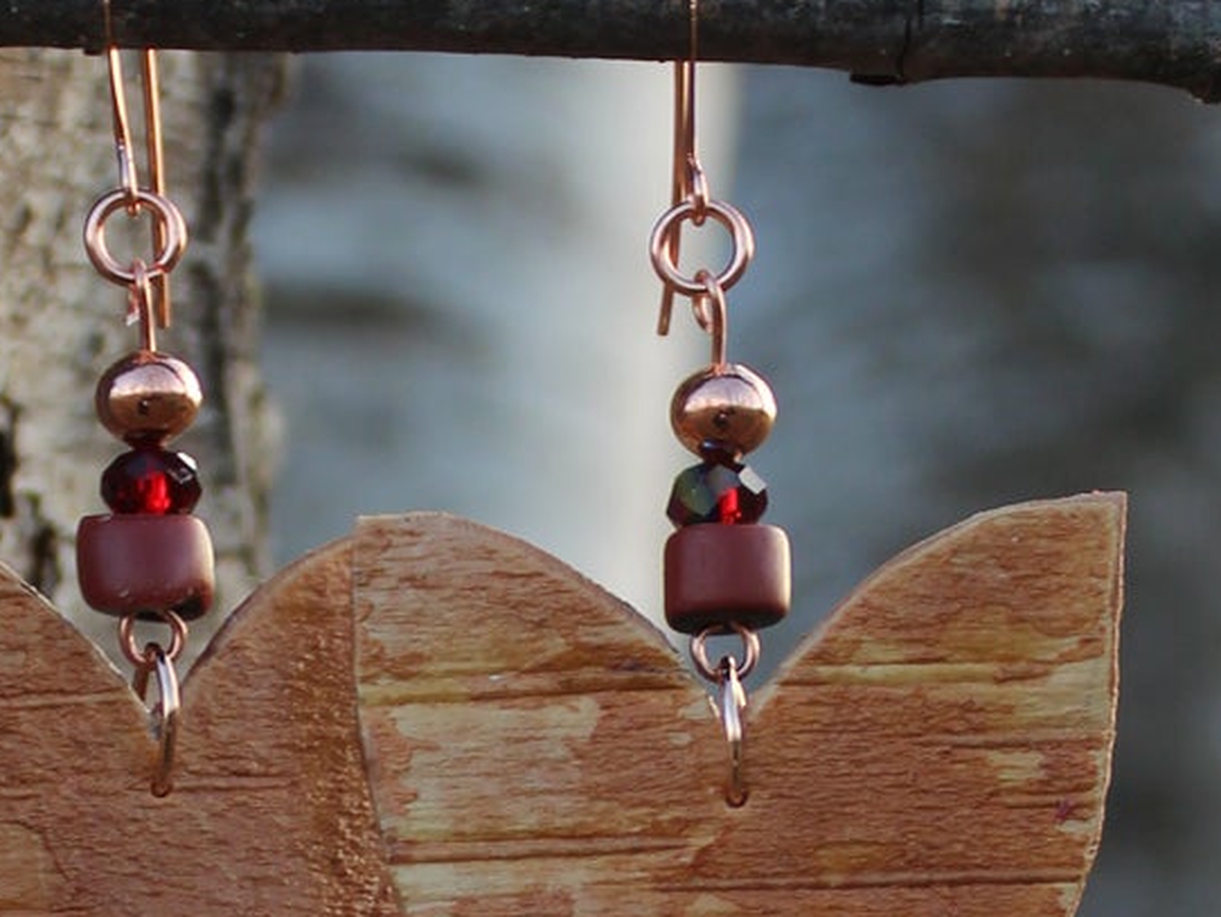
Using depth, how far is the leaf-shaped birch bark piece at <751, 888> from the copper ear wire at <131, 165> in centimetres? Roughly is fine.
5 centimeters

